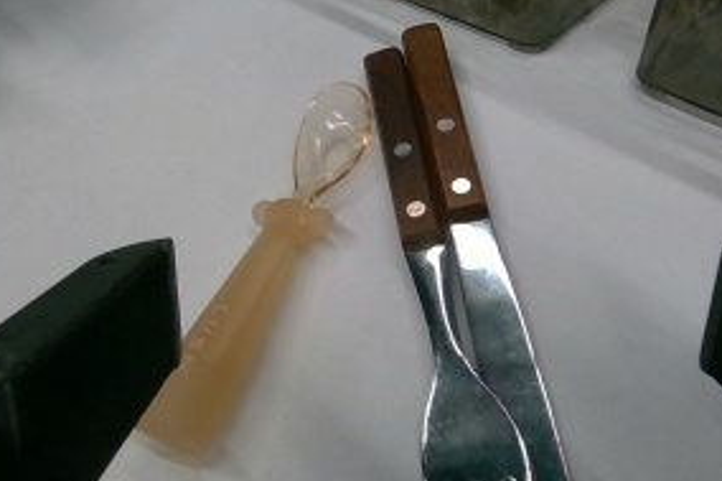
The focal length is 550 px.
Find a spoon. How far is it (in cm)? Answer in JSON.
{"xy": [184, 421], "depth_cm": 12.7}
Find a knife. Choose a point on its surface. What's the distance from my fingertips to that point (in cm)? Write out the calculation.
Where the fingertips would meet: at (427, 248), depth: about 11.2 cm
Knife: at (509, 372), depth: about 13.7 cm
Forward = object depth - fingertip depth = 13.7 - 11.2 = 2.5 cm
Right of the fingertips: about 2.2 cm
Down from the fingertips: about 3.2 cm
Distance = sqrt(forward^2 + right^2 + down^2) = sqrt(2.5^2 + 2.2^2 + 3.2^2) = 4.6 cm
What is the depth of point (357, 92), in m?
0.218
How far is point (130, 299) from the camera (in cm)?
7.4
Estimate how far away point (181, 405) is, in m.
0.127
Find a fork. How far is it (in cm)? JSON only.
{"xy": [476, 459], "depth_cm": 12.4}
